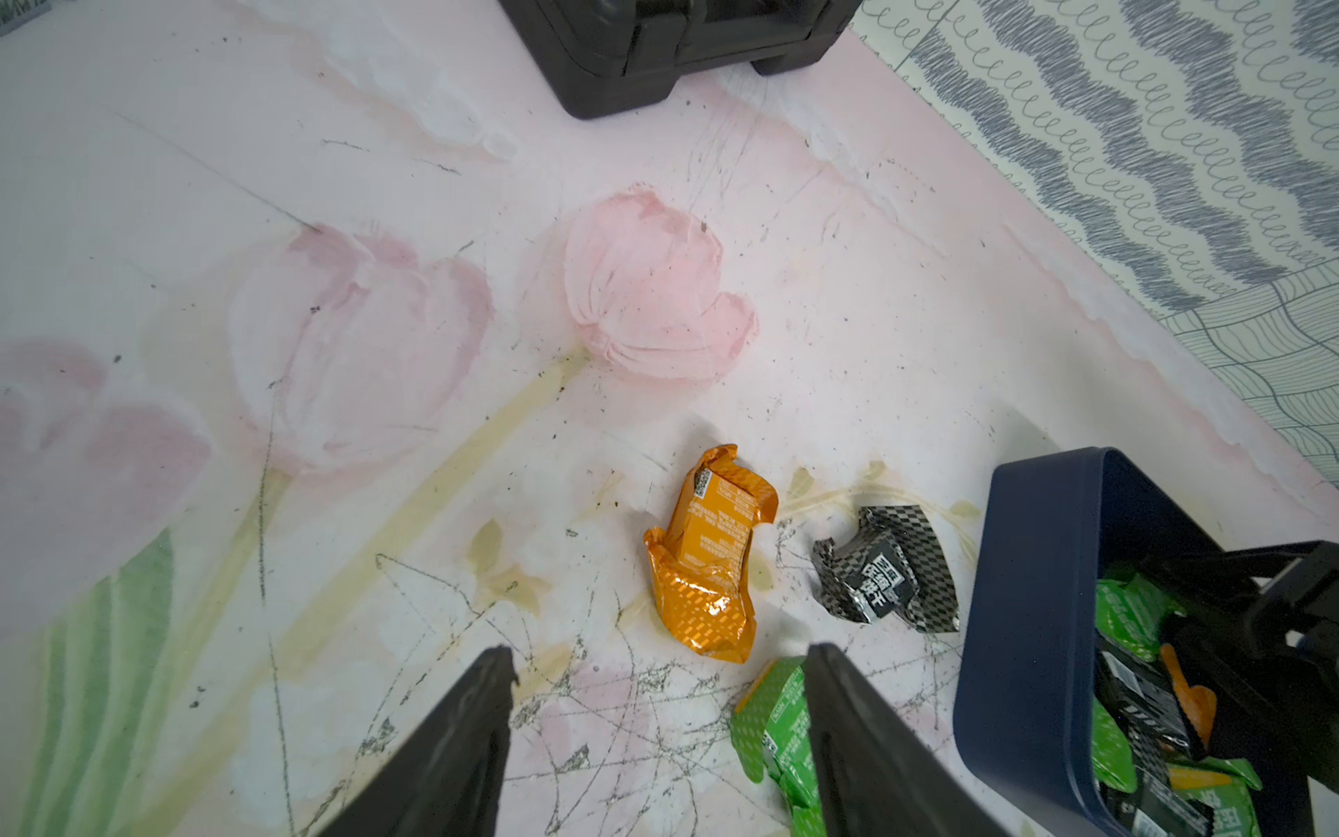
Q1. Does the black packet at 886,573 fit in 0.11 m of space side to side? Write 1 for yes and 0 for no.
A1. 1

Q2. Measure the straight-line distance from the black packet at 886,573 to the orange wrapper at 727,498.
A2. 0.092 m

